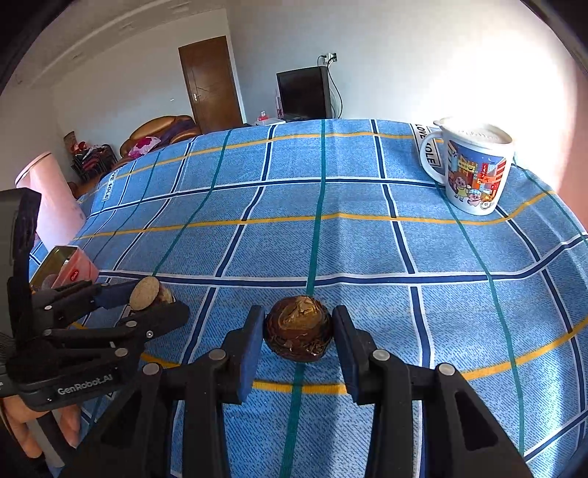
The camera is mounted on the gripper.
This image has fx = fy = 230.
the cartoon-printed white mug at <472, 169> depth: 16.7 centimeters
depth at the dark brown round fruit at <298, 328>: 10.7 centimeters
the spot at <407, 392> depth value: 5.5 centimeters
